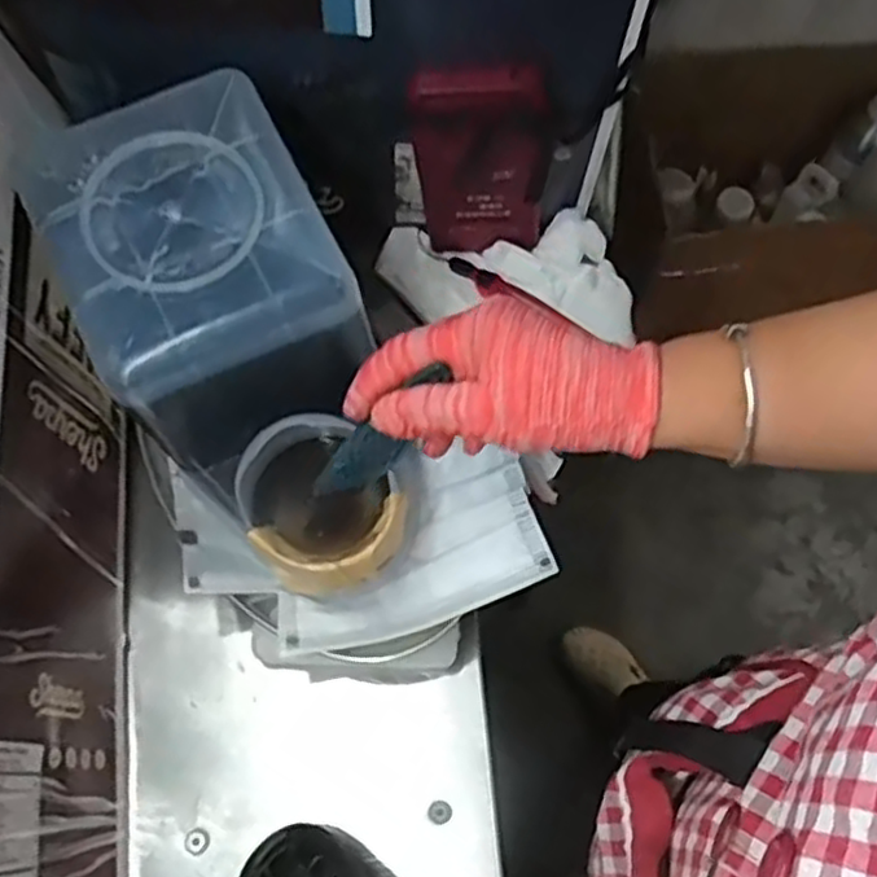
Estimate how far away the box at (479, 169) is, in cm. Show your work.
Edges: (476, 65), (476, 251)
Physical size ~ 11.9 cm
Size in pixels = 251 - 65 = 186 px
Focal length ~ 840 px
Distance = focal length * physical size / size in pixels = 840 * 11.9 / 186 = 53.7 cm
